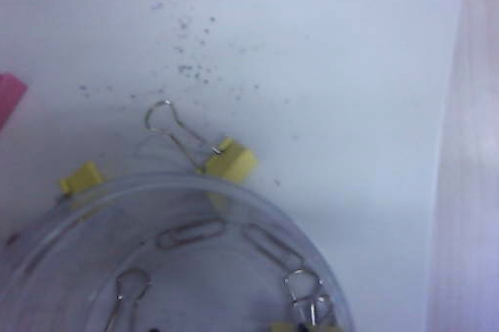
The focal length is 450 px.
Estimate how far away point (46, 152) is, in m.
0.196
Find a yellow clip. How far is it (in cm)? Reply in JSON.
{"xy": [86, 176], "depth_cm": 18.1}
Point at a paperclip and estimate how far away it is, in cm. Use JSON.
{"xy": [189, 233], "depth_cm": 18.1}
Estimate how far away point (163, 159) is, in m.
0.192
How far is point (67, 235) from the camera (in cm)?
18.4
